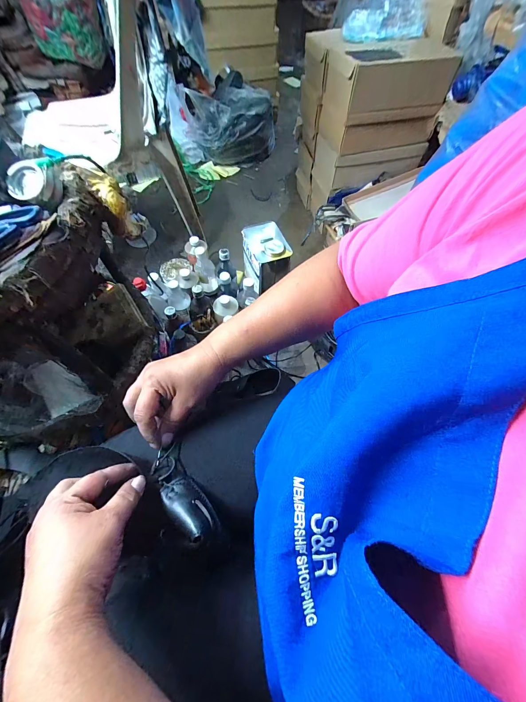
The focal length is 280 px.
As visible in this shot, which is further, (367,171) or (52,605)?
(367,171)

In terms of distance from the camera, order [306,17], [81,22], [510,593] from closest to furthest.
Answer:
1. [510,593]
2. [81,22]
3. [306,17]

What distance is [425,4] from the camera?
0.815 metres

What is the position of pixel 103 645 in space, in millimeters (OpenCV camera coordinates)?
(-92, 170, 161)

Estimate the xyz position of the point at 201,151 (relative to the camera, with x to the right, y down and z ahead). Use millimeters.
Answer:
(-286, -929, 1300)

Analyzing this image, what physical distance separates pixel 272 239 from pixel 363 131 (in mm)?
432

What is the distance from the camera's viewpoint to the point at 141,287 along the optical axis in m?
0.719

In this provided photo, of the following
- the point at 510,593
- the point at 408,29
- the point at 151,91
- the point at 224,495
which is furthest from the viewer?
the point at 408,29

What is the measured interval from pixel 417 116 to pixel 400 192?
204mm

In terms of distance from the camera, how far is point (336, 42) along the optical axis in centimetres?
86.2

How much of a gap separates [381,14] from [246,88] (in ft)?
1.953

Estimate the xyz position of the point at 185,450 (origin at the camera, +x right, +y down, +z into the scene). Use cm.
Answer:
(-8.7, 11.2, 31.4)

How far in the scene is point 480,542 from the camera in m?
0.123

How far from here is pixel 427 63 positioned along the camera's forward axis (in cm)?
76.7

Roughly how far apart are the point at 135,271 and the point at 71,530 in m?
0.992

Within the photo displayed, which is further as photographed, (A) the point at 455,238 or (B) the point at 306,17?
(B) the point at 306,17

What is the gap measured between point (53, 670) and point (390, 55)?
3.889ft

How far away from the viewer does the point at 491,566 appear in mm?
115

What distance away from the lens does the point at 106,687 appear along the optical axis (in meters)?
0.146

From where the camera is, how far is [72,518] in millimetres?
206

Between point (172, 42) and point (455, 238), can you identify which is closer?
point (455, 238)

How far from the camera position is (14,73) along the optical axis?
1.091 meters

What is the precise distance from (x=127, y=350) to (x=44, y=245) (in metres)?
0.258
